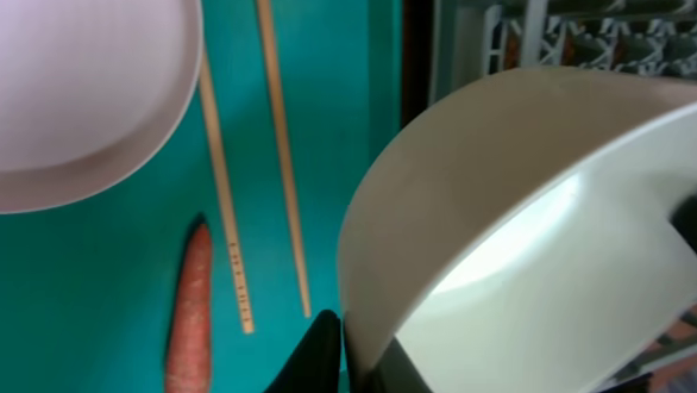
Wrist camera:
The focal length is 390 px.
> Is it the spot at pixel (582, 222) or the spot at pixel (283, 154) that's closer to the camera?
the spot at pixel (582, 222)
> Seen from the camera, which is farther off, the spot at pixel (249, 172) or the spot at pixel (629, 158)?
the spot at pixel (249, 172)
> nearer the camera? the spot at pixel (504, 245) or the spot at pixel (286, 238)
the spot at pixel (504, 245)
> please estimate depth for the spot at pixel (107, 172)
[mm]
about 199 millimetres
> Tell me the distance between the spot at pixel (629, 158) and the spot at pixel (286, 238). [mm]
about 201 millimetres
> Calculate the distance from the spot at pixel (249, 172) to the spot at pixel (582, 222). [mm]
about 180 millimetres
